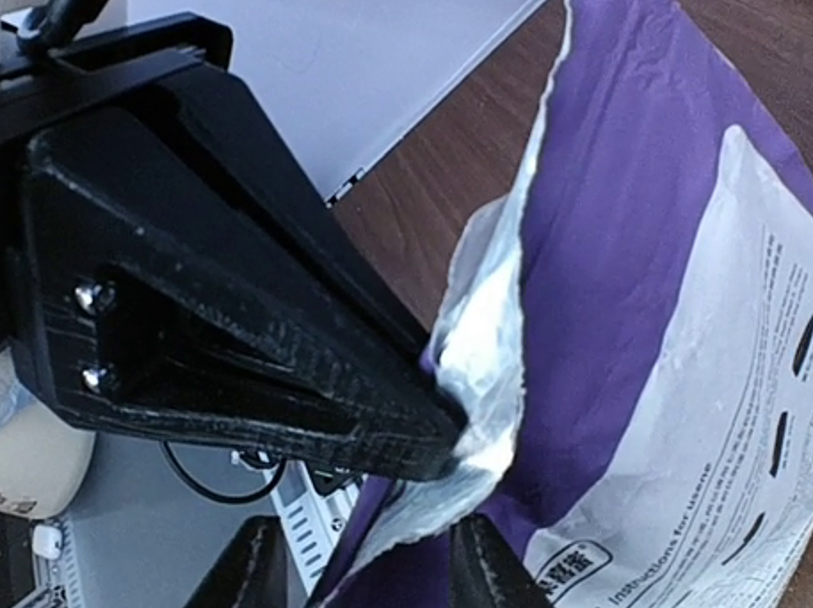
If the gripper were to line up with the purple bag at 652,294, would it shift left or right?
right
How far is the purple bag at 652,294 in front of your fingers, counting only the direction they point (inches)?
0.8 inches
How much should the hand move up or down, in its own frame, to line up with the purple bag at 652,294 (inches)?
up by 1.4 inches
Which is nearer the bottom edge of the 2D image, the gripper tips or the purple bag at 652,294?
the gripper tips
